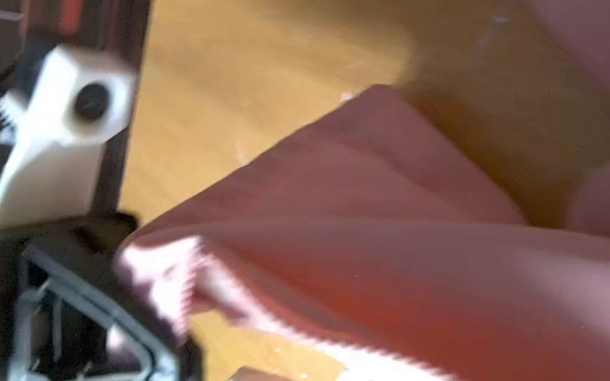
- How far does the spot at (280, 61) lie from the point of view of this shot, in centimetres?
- 42.8 cm
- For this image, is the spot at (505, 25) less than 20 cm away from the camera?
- no
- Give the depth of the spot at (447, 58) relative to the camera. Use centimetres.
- 32.5 cm
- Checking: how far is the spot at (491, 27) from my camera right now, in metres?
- 0.305 m
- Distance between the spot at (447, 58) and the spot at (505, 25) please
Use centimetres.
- 3.6 cm
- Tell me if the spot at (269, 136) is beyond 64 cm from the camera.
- no
